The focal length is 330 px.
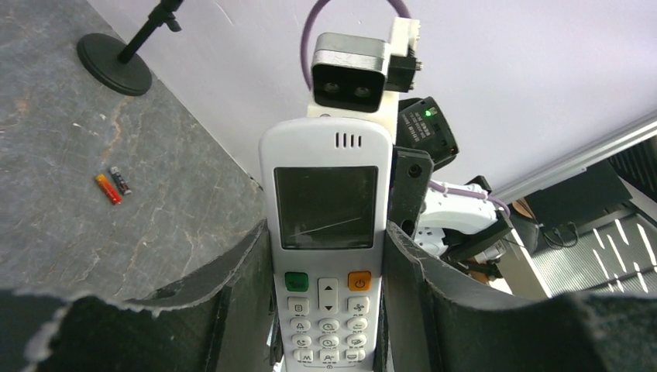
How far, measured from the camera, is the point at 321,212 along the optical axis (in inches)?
5.01

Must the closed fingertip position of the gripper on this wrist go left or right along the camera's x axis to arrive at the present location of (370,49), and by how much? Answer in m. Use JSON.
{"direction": "right", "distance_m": 0.022}

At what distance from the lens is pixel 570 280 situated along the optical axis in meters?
4.215

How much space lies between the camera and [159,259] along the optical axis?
0.455 m

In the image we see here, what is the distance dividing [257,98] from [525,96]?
0.551 m

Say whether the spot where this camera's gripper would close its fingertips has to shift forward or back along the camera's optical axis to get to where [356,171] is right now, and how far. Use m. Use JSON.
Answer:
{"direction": "back", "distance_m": 0.028}

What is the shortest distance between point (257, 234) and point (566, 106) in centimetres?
76.3

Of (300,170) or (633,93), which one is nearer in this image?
(300,170)

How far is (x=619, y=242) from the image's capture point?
4.153 m

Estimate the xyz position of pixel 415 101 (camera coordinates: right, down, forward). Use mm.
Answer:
(71, -74, 290)

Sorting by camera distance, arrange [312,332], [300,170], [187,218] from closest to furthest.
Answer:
1. [300,170]
2. [312,332]
3. [187,218]

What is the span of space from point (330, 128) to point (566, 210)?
0.969 metres

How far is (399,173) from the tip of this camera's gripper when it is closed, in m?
0.068

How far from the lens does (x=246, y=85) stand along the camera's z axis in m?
0.704

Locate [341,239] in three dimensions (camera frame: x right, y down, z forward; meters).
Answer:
(0.003, 0.021, 0.132)

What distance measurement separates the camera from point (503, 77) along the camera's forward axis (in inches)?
25.62

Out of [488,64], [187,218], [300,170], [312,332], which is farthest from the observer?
[488,64]

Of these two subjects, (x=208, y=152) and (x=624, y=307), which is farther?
(x=208, y=152)

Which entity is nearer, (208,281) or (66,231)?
(208,281)

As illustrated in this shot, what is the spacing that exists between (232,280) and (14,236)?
1.272 ft

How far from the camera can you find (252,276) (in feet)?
0.283

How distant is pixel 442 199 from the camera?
42.0 centimetres

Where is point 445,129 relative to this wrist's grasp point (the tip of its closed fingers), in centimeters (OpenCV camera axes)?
(9.2, -6.5, 12.1)

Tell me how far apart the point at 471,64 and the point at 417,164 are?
1.797 ft

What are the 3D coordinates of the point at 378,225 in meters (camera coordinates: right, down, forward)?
(0.018, 0.015, 0.131)

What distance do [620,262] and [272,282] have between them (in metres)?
5.302

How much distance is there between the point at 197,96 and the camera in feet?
2.360
